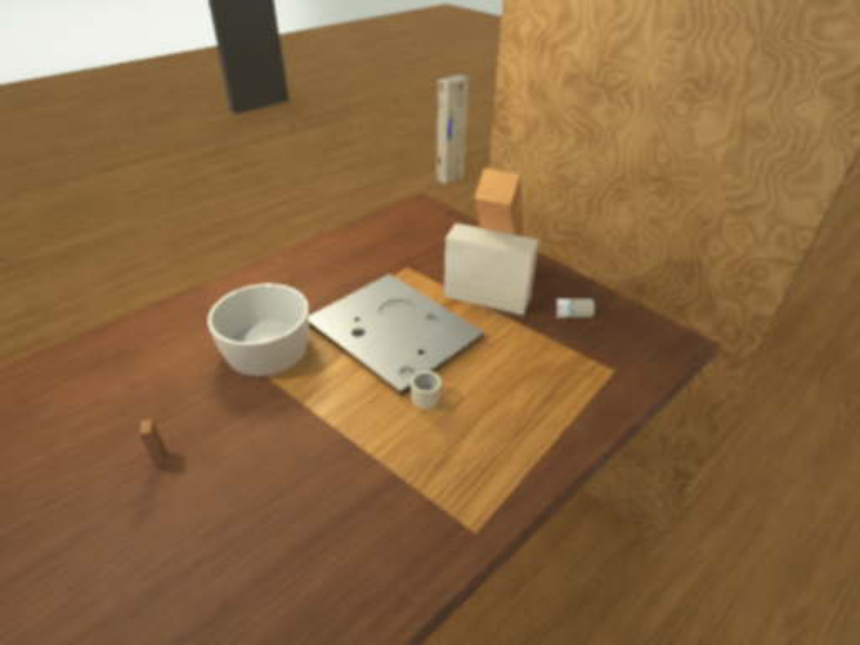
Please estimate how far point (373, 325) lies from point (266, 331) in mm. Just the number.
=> 144
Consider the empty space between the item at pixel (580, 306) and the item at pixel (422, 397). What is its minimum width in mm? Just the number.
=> 217
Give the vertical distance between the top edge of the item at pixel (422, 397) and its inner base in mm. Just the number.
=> 21
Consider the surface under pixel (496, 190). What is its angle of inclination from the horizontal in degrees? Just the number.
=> 32
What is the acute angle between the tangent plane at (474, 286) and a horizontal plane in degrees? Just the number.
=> 90
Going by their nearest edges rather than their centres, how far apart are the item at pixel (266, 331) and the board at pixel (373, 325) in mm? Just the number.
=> 11
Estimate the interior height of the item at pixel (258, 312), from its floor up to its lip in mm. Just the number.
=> 54
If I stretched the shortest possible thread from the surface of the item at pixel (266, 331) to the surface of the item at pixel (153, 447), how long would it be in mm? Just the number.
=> 121
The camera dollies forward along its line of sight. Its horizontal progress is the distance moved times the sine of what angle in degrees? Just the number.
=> 51
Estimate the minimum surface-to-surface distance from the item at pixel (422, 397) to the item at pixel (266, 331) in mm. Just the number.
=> 149
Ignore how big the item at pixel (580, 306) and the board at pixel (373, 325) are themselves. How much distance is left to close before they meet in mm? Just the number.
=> 110
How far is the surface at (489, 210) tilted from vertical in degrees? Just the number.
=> 32
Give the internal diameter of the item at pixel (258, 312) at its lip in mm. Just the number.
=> 114
